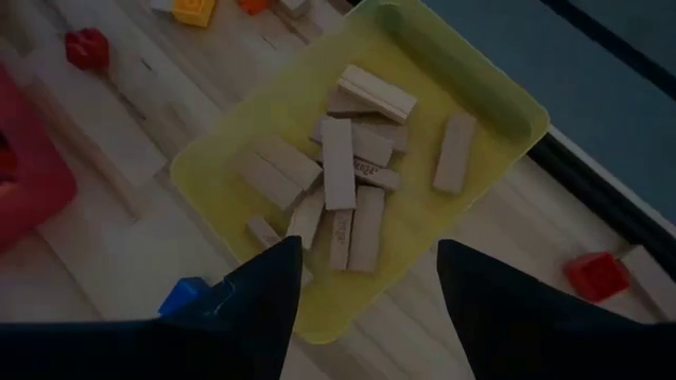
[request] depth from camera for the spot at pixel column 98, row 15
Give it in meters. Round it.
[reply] 0.38 m.
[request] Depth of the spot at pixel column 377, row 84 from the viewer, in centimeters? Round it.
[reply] Around 32 cm.
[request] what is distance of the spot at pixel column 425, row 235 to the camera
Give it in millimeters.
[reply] Depth: 315 mm.
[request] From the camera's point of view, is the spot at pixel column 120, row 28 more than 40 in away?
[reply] no
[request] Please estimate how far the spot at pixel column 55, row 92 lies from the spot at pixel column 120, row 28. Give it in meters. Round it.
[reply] It comes to 0.10 m.
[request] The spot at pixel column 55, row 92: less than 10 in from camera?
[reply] no
